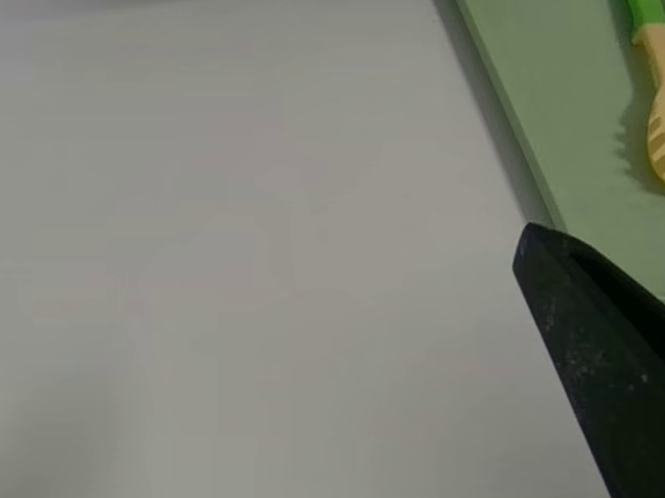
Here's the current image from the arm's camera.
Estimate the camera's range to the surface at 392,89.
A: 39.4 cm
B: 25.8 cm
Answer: A
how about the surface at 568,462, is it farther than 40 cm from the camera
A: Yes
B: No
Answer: B
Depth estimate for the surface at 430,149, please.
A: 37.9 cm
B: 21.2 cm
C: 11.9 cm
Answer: A
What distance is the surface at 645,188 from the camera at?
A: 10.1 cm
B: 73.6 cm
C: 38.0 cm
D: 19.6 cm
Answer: C
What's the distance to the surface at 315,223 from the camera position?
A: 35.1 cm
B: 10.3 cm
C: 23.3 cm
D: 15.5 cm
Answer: A
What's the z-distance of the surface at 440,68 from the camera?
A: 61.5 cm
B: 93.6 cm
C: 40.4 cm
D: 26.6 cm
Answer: C
